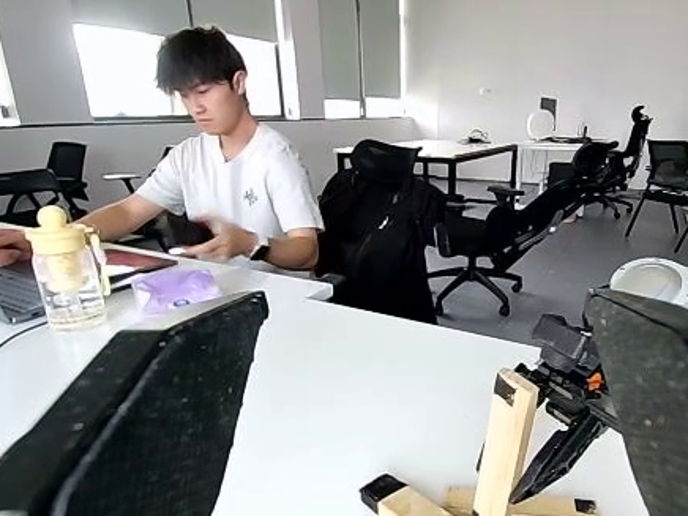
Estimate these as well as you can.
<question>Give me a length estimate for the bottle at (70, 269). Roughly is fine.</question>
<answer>18 cm</answer>
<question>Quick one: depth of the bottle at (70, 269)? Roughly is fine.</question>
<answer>70 cm</answer>
